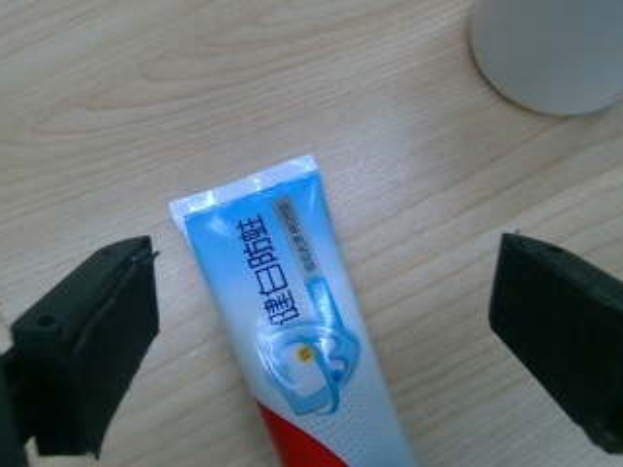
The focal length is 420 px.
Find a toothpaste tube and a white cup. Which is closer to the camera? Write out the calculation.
Toothpaste tube: at (256, 228), depth ~ 15.6 cm
White cup: at (567, 53), depth ~ 13.4 cm
Depths: 13.4 < 15.6
Closer: white cup
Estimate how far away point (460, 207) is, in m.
0.168
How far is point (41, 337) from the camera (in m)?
0.062
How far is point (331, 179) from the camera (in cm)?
17.3
